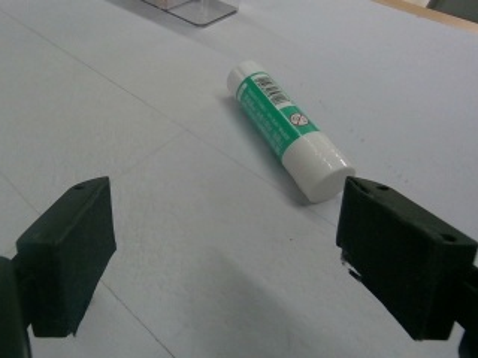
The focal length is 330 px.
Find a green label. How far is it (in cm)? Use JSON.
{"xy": [284, 123], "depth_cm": 16.8}
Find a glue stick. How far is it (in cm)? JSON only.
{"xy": [318, 167], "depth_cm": 15.2}
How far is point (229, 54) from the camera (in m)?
0.255
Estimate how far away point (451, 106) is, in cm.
22.8
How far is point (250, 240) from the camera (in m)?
0.149
